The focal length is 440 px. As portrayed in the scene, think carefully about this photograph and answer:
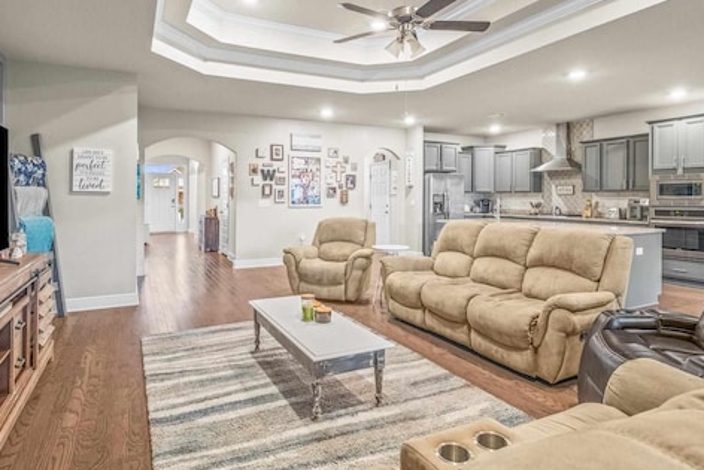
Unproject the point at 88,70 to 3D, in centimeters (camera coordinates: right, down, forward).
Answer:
(-279, -174, 447)

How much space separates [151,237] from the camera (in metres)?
13.0

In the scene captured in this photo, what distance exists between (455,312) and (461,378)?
0.57m

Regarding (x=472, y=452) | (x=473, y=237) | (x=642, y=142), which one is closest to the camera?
(x=472, y=452)

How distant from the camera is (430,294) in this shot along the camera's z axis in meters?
3.74

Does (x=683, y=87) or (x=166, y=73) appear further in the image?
(x=683, y=87)

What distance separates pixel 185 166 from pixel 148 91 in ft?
28.1

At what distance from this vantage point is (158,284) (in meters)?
6.08

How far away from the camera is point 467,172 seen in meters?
9.66

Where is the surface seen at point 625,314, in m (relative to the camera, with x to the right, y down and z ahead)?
(1.59, 0.45, 2.65)

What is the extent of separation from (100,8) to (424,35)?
347 centimetres

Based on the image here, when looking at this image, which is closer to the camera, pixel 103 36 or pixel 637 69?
pixel 103 36

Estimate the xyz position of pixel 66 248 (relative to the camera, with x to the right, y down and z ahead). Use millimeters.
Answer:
(-3010, 137, 4532)

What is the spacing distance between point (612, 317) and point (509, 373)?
834 mm

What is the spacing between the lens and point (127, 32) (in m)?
3.56

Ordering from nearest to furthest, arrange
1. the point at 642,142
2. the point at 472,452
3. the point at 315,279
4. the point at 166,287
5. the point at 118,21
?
the point at 472,452
the point at 118,21
the point at 315,279
the point at 166,287
the point at 642,142

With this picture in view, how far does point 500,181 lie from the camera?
943cm

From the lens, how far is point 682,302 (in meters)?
5.39

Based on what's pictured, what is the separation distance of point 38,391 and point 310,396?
1.71 meters

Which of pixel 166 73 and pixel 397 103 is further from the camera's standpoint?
pixel 397 103

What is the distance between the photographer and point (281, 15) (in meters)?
4.61

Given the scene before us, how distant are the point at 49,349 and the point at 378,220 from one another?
273 inches

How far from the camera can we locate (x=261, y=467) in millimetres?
2047
